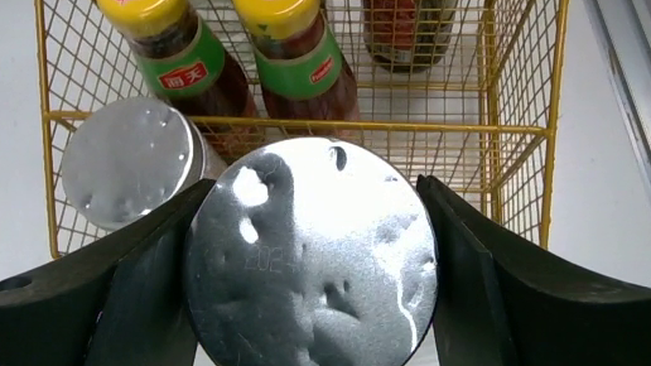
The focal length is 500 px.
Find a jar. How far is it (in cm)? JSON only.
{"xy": [125, 160], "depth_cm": 20.6}
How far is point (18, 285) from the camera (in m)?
0.074
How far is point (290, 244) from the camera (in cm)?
10.2
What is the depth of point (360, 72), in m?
0.416
